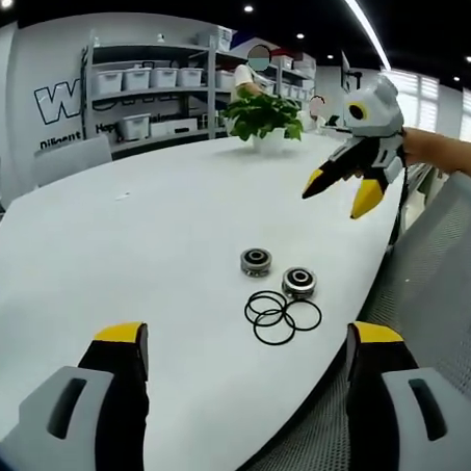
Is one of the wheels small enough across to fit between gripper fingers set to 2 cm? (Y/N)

N

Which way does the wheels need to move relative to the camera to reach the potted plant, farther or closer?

Farther

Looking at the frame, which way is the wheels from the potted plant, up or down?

Down

